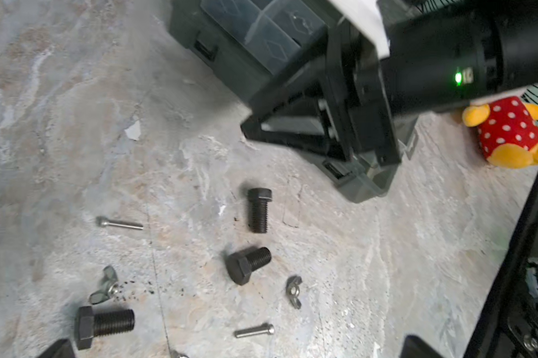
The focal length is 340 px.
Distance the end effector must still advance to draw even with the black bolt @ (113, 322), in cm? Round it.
About 11 cm.

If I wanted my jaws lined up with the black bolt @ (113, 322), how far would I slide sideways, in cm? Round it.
Left: 9 cm.

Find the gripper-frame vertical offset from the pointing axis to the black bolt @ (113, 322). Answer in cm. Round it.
Down: 13 cm.

